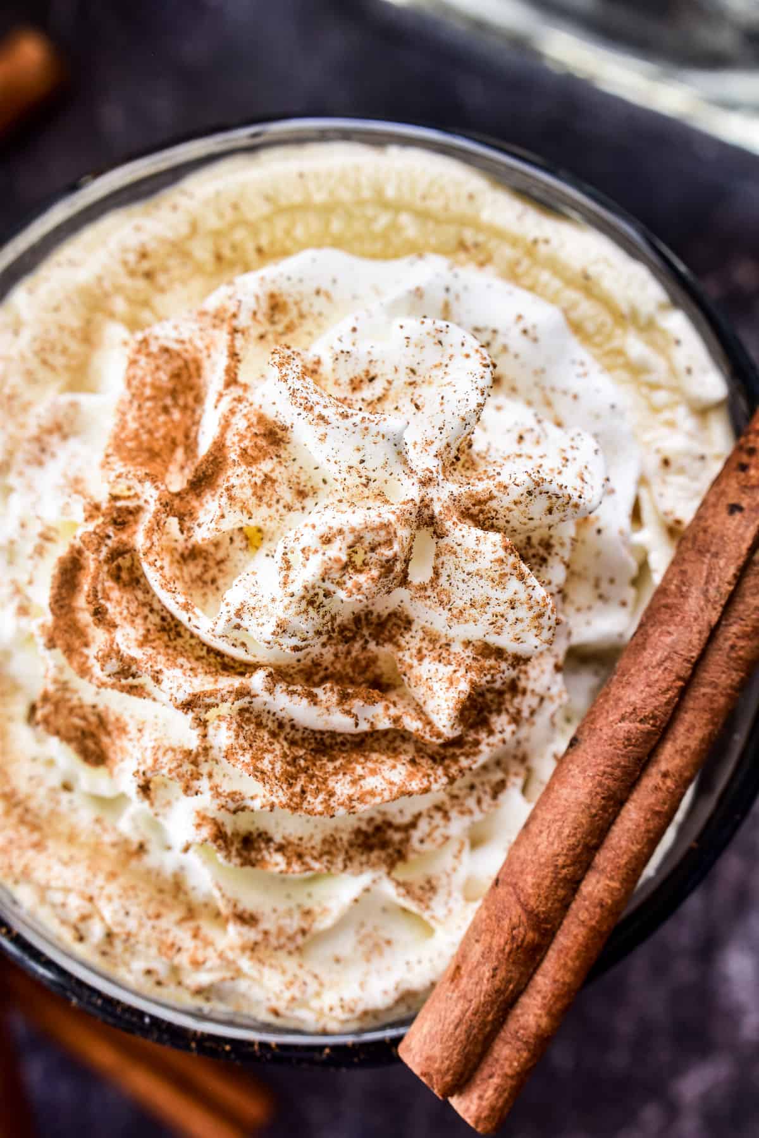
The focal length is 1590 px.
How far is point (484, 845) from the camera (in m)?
0.166
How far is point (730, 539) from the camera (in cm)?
16.1
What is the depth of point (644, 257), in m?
0.174
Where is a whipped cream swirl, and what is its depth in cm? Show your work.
Pixel: (324, 528)
Edge pixels: (197, 728), (493, 278)
Apparent size = sqrt((493 - 197)**2 + (728 - 278)**2) = 539 px
Physical size ~ 5.2 cm
Depth = focal length * physical size / apparent size = 1590 * 5.2 / 539 = 15.3 cm
